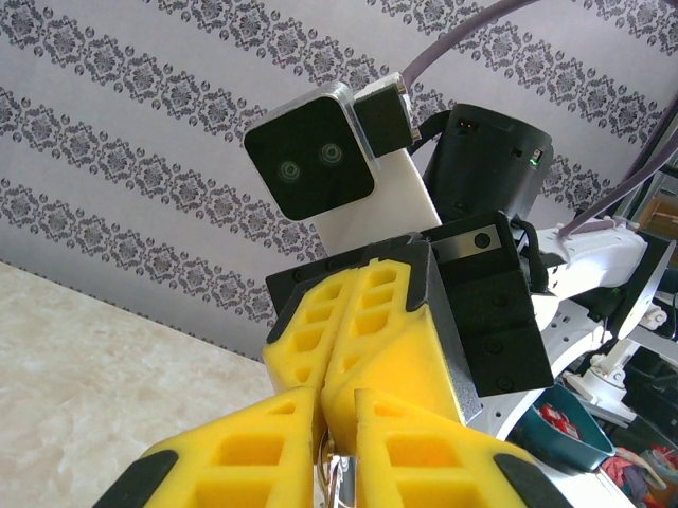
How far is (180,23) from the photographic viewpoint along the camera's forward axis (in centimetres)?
60.7

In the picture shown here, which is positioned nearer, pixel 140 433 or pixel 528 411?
pixel 140 433

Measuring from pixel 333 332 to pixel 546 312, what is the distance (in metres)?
0.216

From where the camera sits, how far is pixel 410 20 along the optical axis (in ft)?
2.029

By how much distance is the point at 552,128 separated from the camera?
669 mm

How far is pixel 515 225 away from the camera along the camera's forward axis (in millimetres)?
245

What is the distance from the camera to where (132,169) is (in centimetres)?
66.0

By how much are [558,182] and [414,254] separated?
2.199ft

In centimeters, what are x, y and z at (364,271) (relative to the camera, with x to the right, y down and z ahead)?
(1.1, 0.5, 14.0)

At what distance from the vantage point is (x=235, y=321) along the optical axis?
73.2 centimetres

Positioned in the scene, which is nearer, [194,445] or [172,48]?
[194,445]

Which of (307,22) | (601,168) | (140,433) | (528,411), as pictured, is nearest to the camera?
(140,433)

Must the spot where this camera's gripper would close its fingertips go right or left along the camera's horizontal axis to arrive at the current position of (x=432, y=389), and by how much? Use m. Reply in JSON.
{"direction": "right", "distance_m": 0.025}

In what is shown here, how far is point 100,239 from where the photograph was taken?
2.252 ft

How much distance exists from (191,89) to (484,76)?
0.453 m

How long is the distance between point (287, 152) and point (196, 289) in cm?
60.7

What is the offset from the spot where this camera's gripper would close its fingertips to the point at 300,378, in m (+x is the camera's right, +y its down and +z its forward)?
(-0.009, -0.003, 0.014)

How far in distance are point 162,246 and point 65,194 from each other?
0.172m

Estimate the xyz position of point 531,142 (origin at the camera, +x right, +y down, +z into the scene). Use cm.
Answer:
(10.0, -5.8, 20.8)

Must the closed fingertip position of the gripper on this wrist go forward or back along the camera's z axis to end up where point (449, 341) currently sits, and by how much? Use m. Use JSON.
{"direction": "forward", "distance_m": 0.029}

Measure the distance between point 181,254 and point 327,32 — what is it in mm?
421

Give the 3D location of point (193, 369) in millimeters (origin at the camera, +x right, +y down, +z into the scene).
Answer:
(-197, 160, 592)

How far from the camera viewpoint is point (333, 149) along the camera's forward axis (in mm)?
153

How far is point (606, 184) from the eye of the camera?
69.8 centimetres

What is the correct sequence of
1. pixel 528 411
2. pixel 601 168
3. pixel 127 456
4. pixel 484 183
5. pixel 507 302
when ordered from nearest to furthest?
pixel 507 302, pixel 484 183, pixel 127 456, pixel 601 168, pixel 528 411

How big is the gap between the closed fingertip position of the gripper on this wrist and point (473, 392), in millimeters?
60

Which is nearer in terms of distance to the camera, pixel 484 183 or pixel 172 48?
pixel 484 183
